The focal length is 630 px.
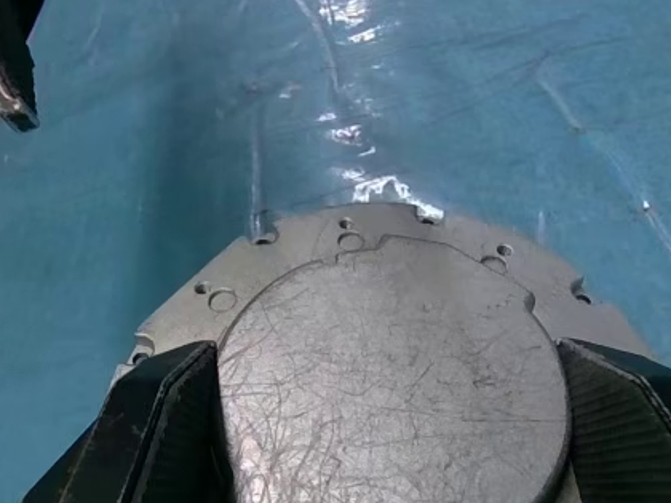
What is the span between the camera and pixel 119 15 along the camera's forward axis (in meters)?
0.357

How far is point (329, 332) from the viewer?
0.332ft

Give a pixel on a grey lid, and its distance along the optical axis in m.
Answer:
(393, 414), 0.091 m

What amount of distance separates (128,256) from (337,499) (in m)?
0.157

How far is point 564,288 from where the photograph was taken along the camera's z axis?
113 millimetres

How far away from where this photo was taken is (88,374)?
0.186 m

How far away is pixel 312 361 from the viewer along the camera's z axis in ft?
0.320

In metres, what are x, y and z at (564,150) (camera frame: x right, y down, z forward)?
(0.072, -0.031, 0.205)

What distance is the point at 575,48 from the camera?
242 mm

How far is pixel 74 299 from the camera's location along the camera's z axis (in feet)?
0.689

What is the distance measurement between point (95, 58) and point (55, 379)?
7.85 inches

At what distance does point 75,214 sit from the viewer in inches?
9.52

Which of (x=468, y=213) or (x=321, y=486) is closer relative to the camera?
(x=321, y=486)

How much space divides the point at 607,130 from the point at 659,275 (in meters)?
0.062

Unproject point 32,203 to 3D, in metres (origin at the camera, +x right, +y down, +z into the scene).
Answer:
(-0.123, -0.019, 0.255)

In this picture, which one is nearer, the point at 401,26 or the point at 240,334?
the point at 240,334

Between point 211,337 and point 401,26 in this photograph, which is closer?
point 211,337
